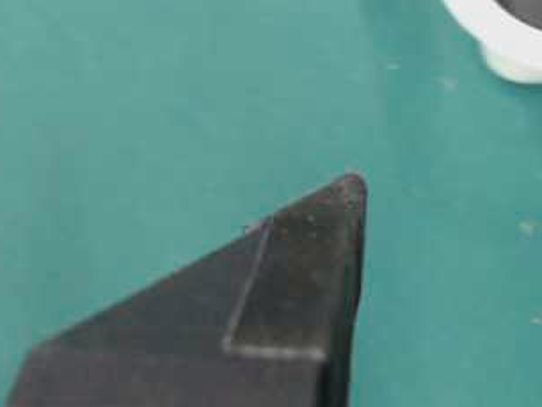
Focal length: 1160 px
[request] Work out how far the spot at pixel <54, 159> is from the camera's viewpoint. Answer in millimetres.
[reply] 315 millimetres
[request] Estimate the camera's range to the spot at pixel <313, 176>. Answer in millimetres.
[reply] 319 millimetres
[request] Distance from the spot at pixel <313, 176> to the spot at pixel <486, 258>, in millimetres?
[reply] 52 millimetres
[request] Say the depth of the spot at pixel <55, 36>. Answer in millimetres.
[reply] 338 millimetres
